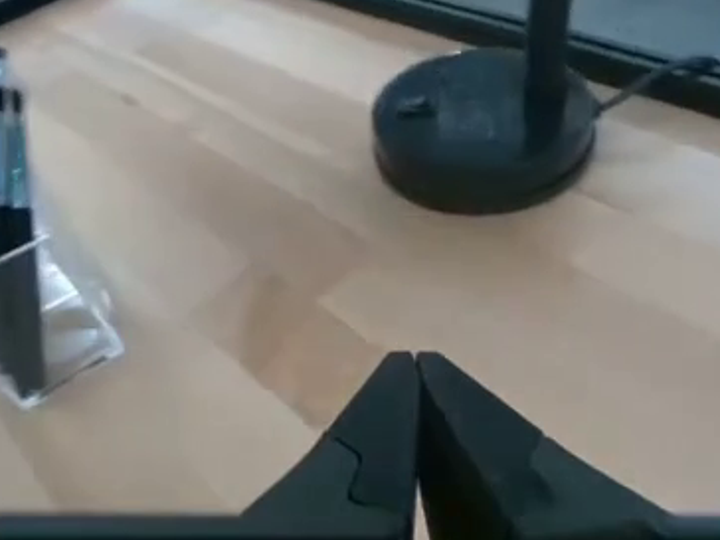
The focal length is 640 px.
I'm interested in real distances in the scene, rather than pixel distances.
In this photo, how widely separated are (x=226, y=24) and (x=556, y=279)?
38.9 centimetres

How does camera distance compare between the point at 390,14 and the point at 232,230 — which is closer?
the point at 232,230

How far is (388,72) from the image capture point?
0.47 m

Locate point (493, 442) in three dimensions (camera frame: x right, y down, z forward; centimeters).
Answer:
(1.5, 1.9, 7.1)

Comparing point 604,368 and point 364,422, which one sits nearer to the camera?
point 364,422

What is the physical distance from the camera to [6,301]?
0.29m

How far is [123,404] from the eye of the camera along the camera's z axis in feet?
0.97

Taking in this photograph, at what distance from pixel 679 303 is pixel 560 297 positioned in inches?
2.10

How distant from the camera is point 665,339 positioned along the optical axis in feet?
0.93

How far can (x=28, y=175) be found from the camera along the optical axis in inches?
11.65

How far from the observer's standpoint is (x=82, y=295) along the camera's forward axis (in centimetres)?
34.8

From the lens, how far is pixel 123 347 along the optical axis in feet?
1.05

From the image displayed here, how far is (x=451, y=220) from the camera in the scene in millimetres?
352

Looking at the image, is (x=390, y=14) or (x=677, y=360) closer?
(x=677, y=360)

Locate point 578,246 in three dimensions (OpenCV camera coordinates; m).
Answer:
(0.112, -0.012, 0.327)

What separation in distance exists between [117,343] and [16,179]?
9.1cm

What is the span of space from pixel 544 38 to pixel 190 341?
0.788 feet

